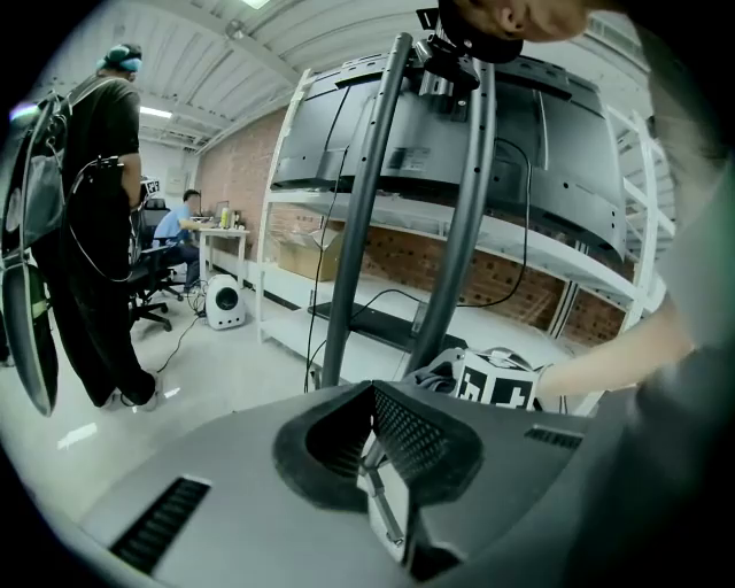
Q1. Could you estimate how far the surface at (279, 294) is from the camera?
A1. 186.7 centimetres

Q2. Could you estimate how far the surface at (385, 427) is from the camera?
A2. 8.6 centimetres

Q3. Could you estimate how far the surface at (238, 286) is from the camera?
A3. 123.8 centimetres

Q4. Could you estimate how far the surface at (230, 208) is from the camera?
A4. 218.6 centimetres

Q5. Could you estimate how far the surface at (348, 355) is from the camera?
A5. 96.3 centimetres

